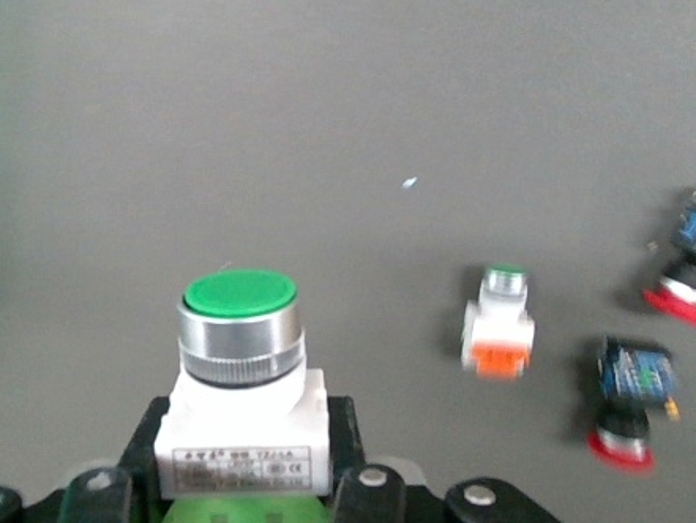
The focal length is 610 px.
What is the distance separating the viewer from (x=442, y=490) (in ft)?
1.456

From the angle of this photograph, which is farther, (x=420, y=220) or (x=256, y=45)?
(x=420, y=220)

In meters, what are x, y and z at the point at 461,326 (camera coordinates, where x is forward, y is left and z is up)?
(0.408, -0.073, -0.041)

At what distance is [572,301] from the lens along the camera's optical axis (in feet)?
1.317

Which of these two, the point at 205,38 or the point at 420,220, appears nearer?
the point at 205,38

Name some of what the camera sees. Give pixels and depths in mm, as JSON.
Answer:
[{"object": "green-capped button", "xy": [237, 386], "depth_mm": 126}]

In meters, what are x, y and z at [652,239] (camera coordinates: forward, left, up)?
(0.389, -0.185, 0.014)

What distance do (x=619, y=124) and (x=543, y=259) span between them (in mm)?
91

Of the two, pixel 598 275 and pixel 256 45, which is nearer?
pixel 256 45

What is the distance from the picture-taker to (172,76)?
1.192ft

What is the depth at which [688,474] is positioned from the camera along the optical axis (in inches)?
17.15

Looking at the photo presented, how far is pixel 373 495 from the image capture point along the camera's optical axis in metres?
0.114

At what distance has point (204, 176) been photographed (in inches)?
15.01

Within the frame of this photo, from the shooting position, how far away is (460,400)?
424 mm

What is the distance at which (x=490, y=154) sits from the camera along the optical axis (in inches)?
14.77

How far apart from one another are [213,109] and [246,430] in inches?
11.03

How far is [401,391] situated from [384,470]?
306 millimetres

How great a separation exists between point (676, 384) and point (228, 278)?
374mm
